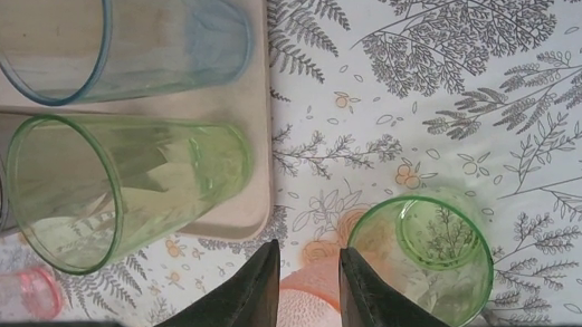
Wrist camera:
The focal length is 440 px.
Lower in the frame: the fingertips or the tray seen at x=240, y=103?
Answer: the fingertips
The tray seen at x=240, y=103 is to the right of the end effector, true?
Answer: no
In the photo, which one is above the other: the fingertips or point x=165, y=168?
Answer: point x=165, y=168
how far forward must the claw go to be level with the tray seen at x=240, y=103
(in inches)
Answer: 7.2in
